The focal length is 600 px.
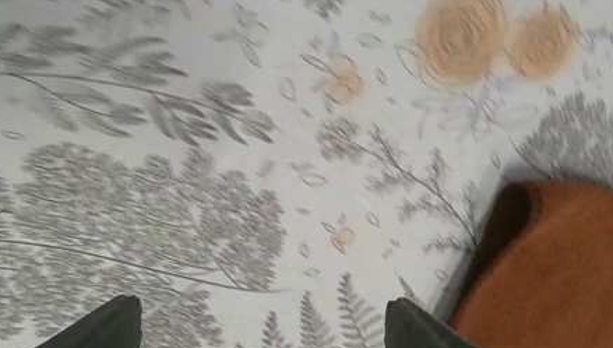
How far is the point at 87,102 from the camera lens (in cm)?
20.4

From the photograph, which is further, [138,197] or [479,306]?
[479,306]

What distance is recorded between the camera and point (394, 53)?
241 mm

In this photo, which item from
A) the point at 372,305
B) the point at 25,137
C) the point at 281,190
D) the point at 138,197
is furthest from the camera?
the point at 372,305

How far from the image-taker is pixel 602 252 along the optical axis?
0.31 m

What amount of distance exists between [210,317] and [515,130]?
158 millimetres

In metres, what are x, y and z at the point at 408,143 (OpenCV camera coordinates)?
(0.042, -0.012, 0.257)

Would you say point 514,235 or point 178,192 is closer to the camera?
point 178,192

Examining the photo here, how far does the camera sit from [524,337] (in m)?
0.31

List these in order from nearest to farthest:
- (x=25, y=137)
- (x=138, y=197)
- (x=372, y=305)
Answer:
1. (x=25, y=137)
2. (x=138, y=197)
3. (x=372, y=305)

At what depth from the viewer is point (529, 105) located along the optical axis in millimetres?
273

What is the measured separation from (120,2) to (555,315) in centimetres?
25.6

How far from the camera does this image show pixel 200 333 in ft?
0.82

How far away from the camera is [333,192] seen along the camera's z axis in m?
0.25

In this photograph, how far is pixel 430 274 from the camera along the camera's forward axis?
0.28m

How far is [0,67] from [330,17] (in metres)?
0.12

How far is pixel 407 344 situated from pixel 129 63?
0.446ft

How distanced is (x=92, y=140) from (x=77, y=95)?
1.6 centimetres

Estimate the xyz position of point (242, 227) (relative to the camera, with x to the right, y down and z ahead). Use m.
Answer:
(-0.026, 0.022, 0.241)

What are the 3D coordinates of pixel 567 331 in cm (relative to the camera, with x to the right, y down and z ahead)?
(13.8, 8.4, 32.0)

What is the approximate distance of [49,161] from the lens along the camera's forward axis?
0.675 ft

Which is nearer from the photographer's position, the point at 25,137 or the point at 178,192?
the point at 25,137

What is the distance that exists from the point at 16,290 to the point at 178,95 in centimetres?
9.5
